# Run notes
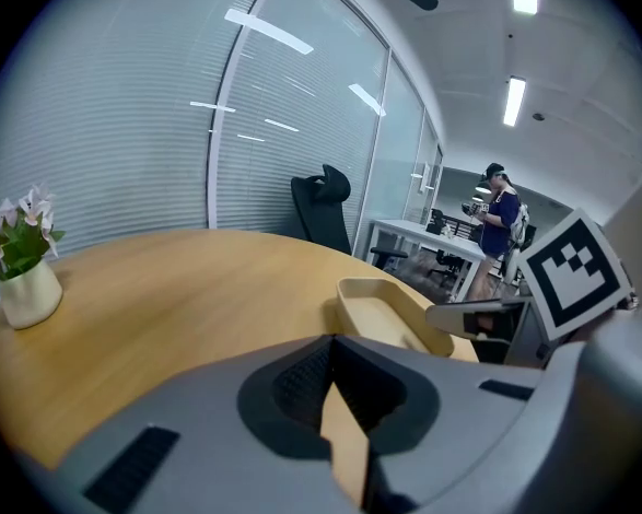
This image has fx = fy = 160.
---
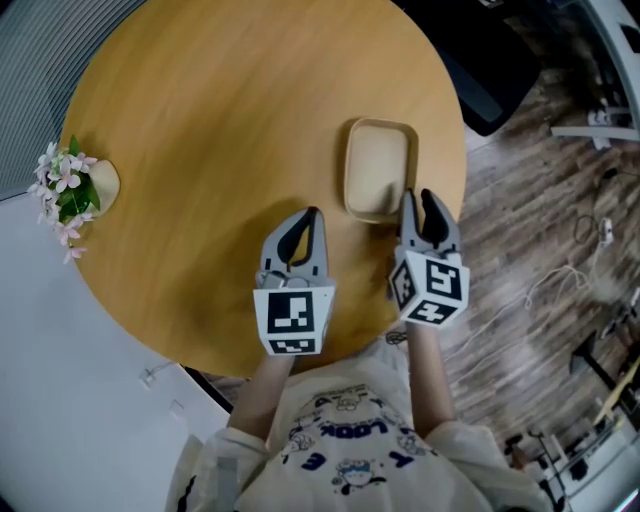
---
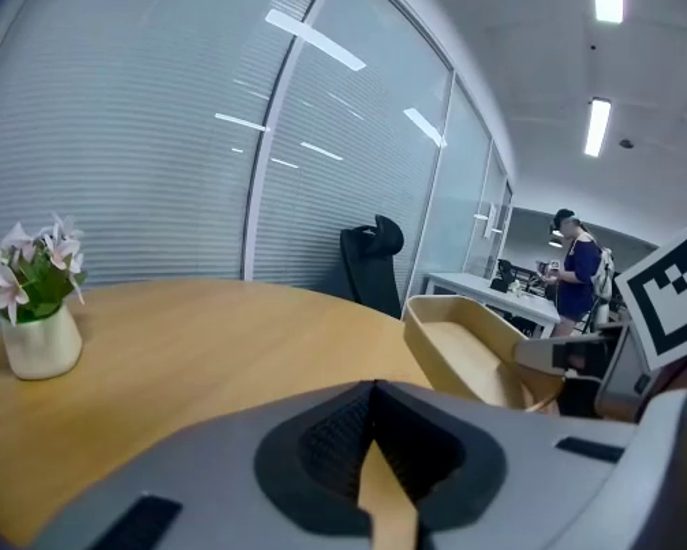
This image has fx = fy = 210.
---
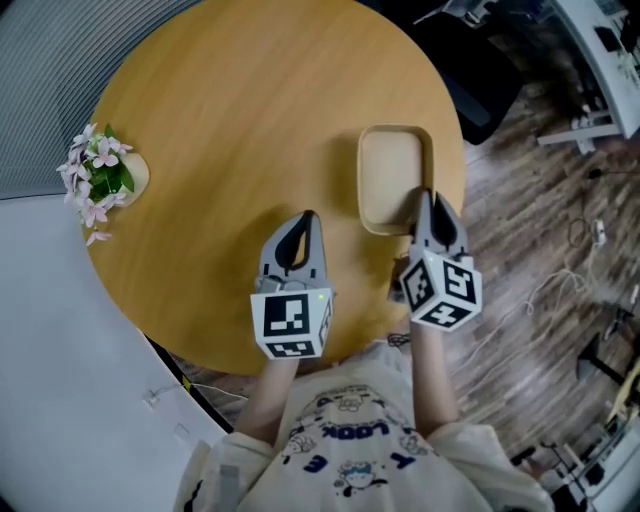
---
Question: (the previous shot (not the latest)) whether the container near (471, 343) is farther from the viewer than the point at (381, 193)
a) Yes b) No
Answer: b

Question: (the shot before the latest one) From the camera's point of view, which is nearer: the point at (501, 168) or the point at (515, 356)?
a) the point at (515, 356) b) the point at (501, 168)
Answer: a

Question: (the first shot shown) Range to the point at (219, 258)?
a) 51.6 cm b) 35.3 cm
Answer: b

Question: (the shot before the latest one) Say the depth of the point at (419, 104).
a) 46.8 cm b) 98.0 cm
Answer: b

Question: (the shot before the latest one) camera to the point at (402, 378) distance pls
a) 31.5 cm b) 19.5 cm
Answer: a

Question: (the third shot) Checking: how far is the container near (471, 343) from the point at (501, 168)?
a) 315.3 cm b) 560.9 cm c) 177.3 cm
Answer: a

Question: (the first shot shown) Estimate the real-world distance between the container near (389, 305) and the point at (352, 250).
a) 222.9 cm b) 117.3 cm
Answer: b

